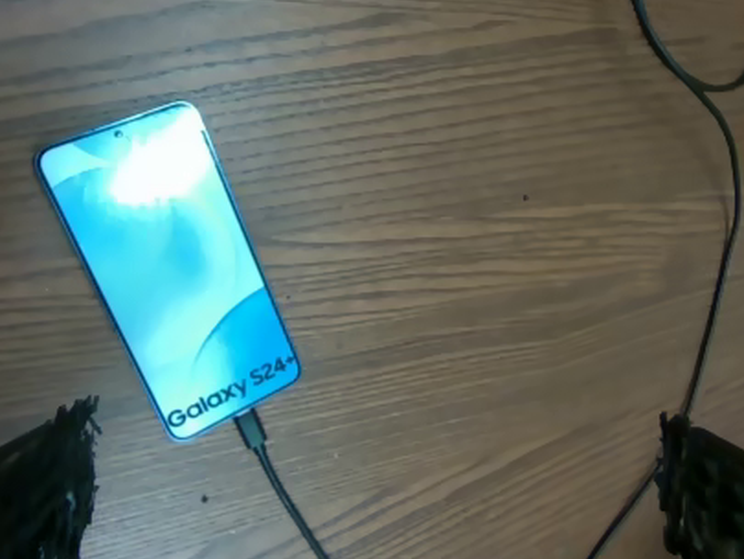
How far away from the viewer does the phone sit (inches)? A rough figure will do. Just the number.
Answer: 11
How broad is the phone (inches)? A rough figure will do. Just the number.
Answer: 3
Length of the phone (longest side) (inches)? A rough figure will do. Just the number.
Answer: 6
